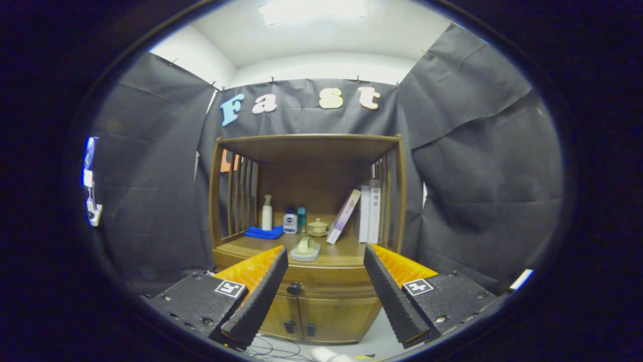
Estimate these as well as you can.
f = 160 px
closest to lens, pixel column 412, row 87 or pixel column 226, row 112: pixel column 412, row 87
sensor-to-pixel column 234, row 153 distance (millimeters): 514
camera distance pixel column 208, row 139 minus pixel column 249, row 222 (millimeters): 416
